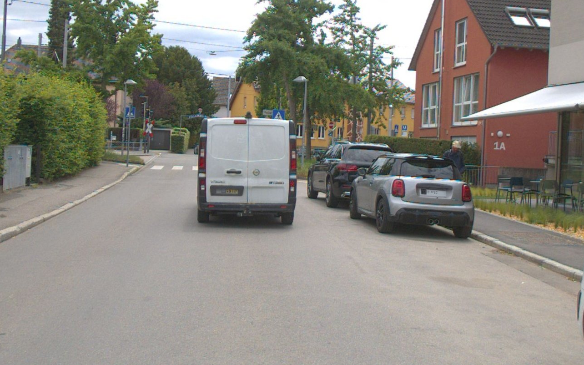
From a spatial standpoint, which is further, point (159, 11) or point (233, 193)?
point (159, 11)

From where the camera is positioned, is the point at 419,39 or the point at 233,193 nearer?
the point at 233,193

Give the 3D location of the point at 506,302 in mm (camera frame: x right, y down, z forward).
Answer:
(2219, 1185, 7760)

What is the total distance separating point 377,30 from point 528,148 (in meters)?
21.7

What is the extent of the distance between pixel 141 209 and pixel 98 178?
11.1 meters

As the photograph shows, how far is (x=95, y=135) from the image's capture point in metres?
30.0

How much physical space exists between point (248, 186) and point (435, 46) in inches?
1082

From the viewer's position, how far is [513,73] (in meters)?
32.0

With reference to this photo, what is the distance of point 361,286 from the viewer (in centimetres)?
812

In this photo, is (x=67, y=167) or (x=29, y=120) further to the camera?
(x=67, y=167)

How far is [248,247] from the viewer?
35.5 ft

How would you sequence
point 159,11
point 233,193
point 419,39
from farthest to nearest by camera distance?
1. point 159,11
2. point 419,39
3. point 233,193

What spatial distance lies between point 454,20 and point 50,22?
50.1m

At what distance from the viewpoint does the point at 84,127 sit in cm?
2698

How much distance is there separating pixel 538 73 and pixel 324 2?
1402 centimetres

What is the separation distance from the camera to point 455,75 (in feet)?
117

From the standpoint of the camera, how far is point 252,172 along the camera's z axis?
13.0 meters

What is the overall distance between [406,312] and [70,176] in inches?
828

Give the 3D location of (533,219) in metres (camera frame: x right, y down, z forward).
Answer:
(5.14, 0.75, 15.87)

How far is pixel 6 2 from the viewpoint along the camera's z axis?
38394 mm

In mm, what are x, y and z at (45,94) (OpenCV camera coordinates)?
(-7543, -2555, 22182)

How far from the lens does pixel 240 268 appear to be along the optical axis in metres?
9.04

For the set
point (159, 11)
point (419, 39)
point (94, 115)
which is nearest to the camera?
point (94, 115)
